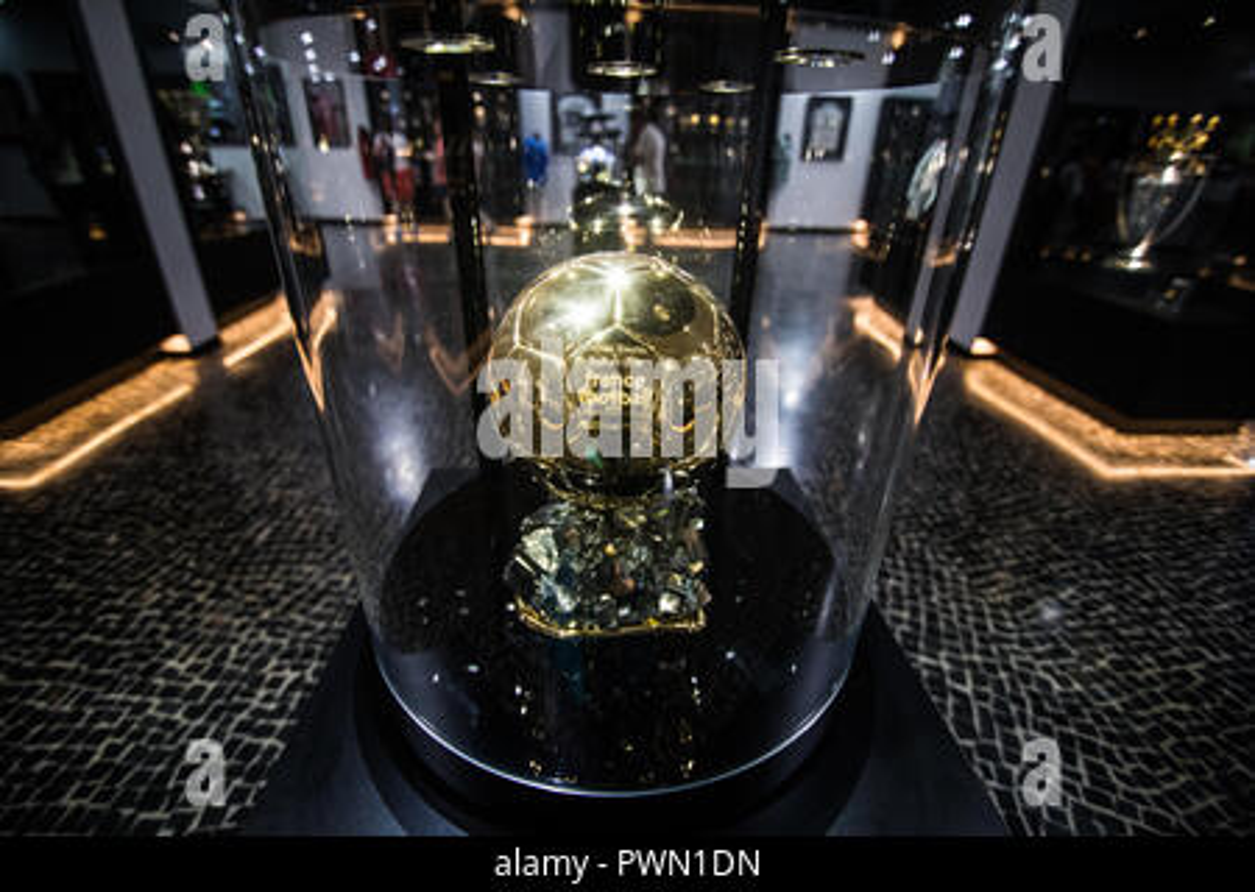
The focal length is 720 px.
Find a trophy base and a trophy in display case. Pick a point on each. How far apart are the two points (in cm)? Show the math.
Trophy base: pixel (614, 675), depth: about 61.2 cm
Trophy in display case: pixel (617, 439), depth: about 51.3 cm
Gap across the image: about 20.2 cm
Depth gap = 61.2 - 51.3 = 9.9 cm
Distance = sqrt(gap across the image^2 + depth gap^2) = sqrt(20.2^2 + 9.9^2) = 22.5 cm
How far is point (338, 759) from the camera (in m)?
0.596
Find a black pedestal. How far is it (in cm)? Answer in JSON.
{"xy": [821, 798], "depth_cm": 57.1}
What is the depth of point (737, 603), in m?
0.696
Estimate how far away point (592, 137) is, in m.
0.698
